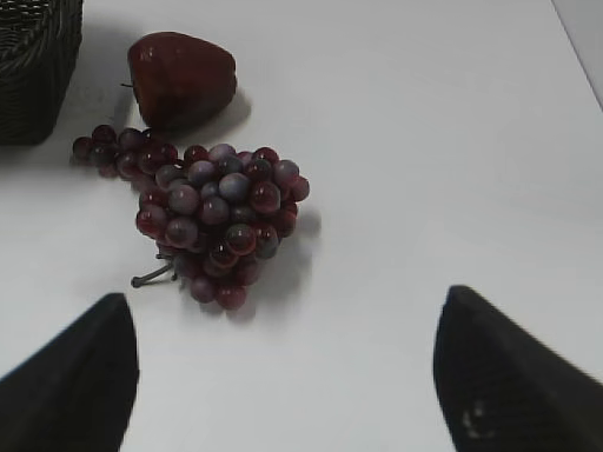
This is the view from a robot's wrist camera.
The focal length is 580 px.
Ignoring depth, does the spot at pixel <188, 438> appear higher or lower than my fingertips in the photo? In the photo, the spot at pixel <188, 438> appears lower than the fingertips.
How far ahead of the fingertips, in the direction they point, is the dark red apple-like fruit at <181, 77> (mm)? 340 millimetres or so.
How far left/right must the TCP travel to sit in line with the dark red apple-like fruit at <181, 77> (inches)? 2.9 inches to the left, more or less.
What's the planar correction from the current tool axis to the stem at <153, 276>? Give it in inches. Move 3.4 inches to the left and 4.8 inches down.
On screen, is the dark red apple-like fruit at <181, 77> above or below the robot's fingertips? In the photo, the dark red apple-like fruit at <181, 77> is above the robot's fingertips.
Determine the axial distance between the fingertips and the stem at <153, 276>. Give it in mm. 238 millimetres along the approach axis.
